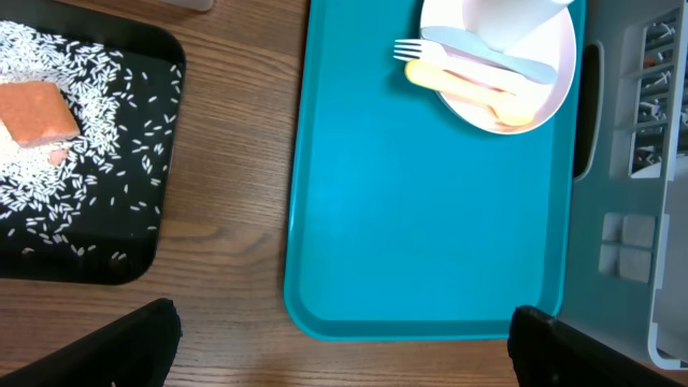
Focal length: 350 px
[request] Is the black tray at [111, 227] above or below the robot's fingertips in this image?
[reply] above
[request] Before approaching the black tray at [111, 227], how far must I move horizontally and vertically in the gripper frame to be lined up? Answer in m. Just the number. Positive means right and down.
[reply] (-0.184, 0.072)
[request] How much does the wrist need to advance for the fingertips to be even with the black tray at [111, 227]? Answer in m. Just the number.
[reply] 0.163
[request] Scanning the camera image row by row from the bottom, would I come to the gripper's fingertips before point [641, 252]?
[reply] yes
